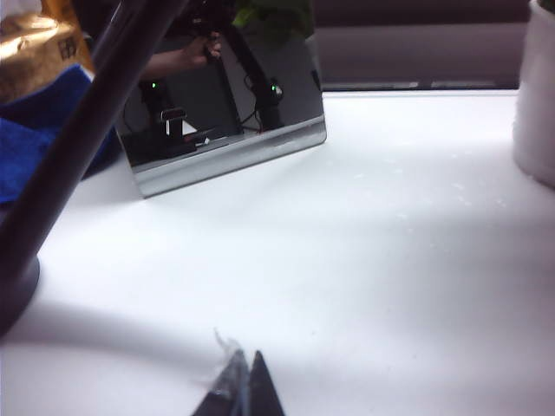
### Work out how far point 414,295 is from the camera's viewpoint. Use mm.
268

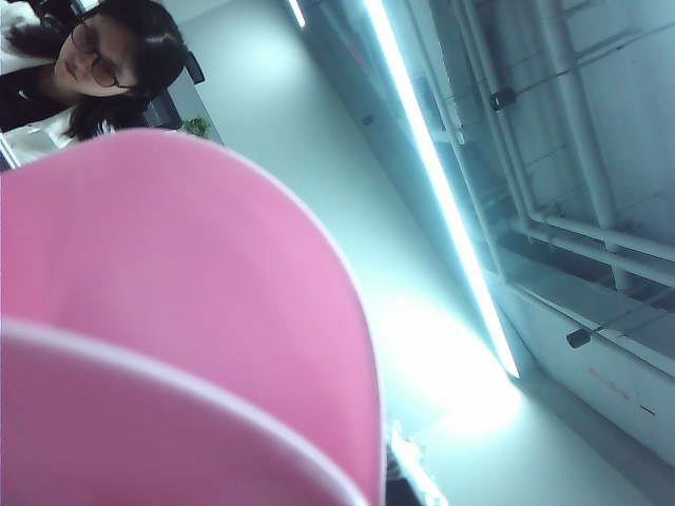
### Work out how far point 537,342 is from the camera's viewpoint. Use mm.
4613

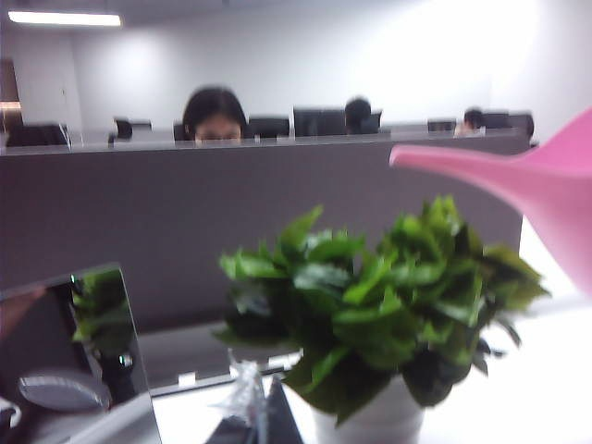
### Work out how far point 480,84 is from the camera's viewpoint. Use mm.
4859

